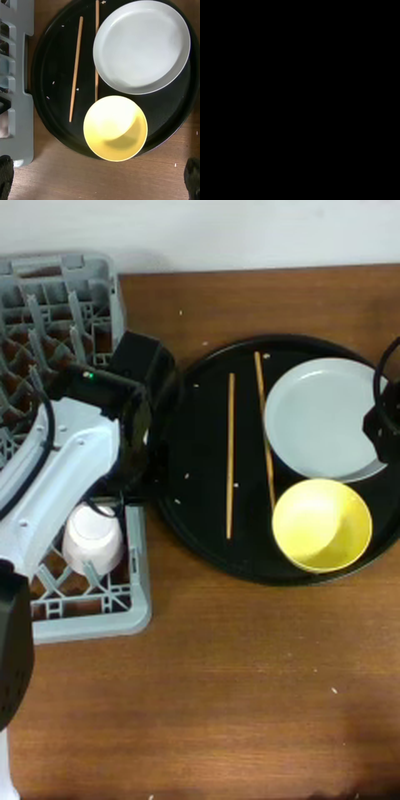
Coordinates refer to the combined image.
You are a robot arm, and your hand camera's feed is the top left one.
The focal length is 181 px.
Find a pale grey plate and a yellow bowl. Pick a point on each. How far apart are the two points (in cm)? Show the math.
Pale grey plate: at (141, 47), depth ≈ 37.0 cm
Yellow bowl: at (115, 127), depth ≈ 37.5 cm
Difference across the image ≈ 17.5 cm
Depth difference = 37.5 − 37.0 = 0.5 cm
Total distance = √(difference across the image² + depth difference²) = √(17.5² + 0.5²) = 17.5 cm
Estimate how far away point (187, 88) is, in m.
0.34
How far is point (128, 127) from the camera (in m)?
0.37
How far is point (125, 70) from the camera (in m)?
0.38
